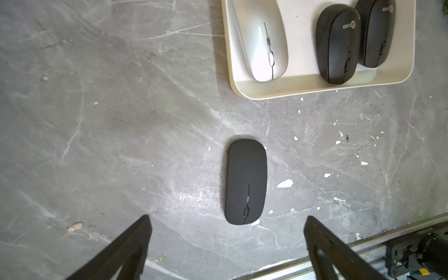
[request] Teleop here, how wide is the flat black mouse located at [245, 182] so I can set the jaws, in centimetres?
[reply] Probably around 5.5 cm.
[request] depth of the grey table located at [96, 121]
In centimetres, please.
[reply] I'd estimate 17.8 cm.
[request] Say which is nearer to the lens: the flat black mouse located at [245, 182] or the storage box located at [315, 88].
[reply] Closer: the flat black mouse
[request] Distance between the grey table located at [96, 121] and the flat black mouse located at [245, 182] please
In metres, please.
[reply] The distance is about 0.188 m.
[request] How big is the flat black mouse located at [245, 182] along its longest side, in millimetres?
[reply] Roughly 109 mm at its longest.
